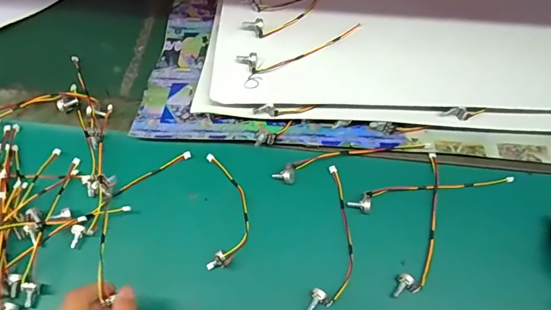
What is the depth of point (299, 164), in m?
0.474
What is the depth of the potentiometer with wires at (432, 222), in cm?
44.7
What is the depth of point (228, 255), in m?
0.461
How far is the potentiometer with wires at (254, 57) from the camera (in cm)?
51.9
